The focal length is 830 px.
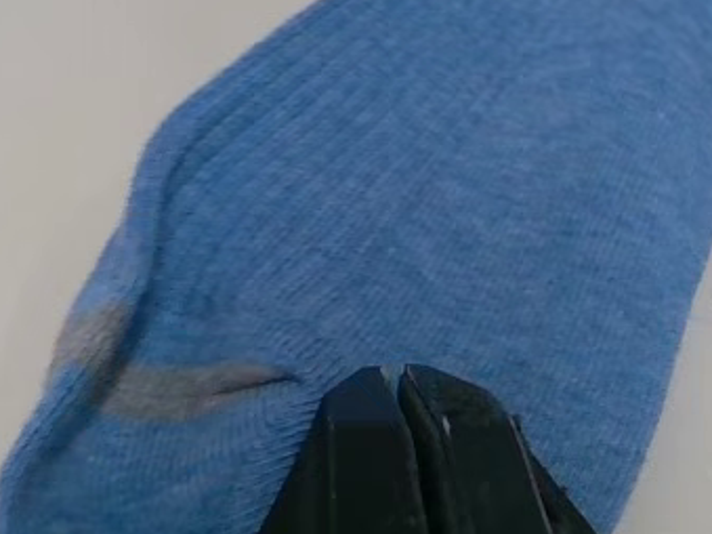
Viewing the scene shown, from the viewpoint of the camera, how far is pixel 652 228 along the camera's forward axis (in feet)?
0.41

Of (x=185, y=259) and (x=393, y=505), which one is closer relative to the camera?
(x=393, y=505)

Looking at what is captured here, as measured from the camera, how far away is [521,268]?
0.12 m

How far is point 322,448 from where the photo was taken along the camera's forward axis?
0.239 feet

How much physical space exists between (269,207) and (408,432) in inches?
1.90

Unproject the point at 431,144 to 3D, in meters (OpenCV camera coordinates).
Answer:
(0.011, -0.018, 0.127)

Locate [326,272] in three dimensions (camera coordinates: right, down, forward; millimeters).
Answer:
(-4, 1, 111)

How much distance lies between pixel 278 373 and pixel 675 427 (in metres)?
0.05

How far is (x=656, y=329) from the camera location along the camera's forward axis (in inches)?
4.51

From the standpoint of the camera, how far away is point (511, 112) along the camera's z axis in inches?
5.26

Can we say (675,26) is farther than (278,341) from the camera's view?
Yes

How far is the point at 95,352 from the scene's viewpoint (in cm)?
9.8

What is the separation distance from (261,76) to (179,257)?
3.5 cm

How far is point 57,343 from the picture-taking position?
3.99 inches

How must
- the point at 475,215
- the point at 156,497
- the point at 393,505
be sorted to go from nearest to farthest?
the point at 393,505 < the point at 156,497 < the point at 475,215

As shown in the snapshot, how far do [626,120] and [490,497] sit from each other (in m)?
0.09

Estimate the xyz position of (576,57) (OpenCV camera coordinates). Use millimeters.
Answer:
(36, -35, 142)

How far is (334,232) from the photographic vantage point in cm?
11.5

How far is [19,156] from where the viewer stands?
13.0 cm

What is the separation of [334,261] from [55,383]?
0.04 meters

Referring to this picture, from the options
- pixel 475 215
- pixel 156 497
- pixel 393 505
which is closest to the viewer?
pixel 393 505

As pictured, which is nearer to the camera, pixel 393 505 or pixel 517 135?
pixel 393 505

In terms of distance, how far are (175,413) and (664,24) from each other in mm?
109
